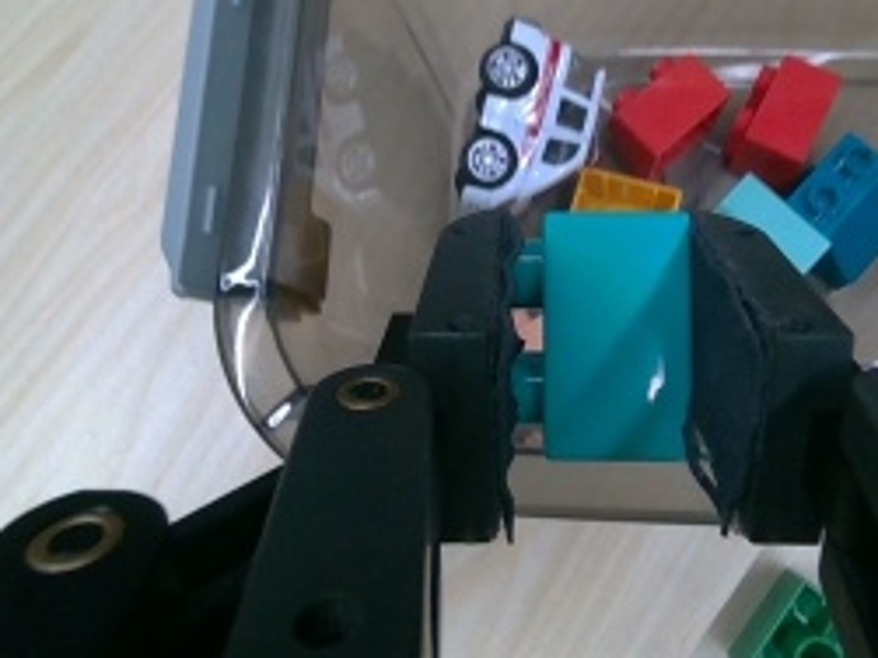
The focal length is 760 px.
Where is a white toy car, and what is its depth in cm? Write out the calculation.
Location: (529, 148)
Edge pixels: (481, 111), (593, 137)
Apparent span = √((593 − 481)² + (137 − 111)²) = 115 px
Real span ≈ 3.6 cm
Depth = focal length × real span ÷ apparent span = 760 × 3.6 ÷ 115 = 23.8 cm
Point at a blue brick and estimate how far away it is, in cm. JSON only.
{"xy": [848, 197], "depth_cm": 22.4}
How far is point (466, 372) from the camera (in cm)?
7.9
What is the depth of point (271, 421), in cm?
12.5
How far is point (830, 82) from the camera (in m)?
0.231
